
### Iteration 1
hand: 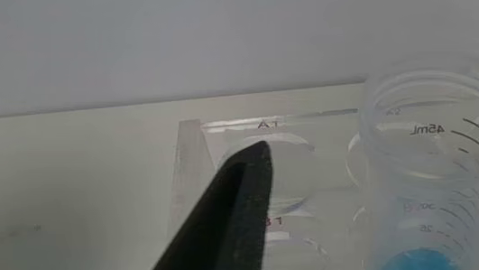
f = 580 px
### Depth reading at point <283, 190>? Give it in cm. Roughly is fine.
17

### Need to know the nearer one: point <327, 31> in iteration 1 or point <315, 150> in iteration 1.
point <315, 150> in iteration 1


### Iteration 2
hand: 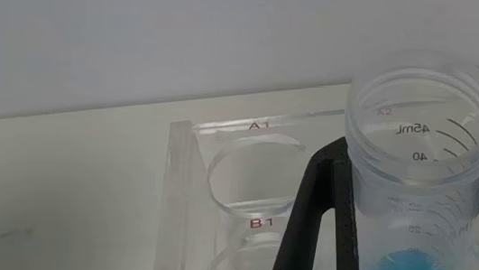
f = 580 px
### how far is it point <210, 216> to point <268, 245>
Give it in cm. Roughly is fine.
2

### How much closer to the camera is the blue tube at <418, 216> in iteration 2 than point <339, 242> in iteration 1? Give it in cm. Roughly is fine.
4

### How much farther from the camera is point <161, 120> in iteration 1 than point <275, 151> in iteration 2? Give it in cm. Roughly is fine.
13


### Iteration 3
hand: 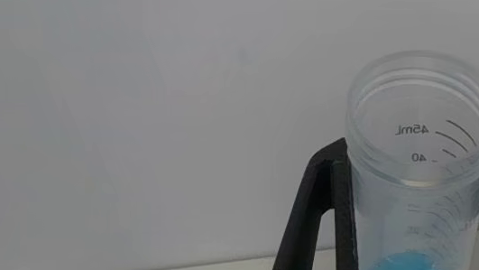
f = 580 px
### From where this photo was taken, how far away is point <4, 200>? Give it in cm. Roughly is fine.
35

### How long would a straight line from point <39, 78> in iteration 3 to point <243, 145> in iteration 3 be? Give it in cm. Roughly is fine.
10

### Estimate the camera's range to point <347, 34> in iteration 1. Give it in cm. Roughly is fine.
28

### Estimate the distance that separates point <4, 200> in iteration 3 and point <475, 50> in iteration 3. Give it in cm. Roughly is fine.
27

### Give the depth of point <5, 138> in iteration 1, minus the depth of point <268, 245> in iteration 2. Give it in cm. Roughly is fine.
15

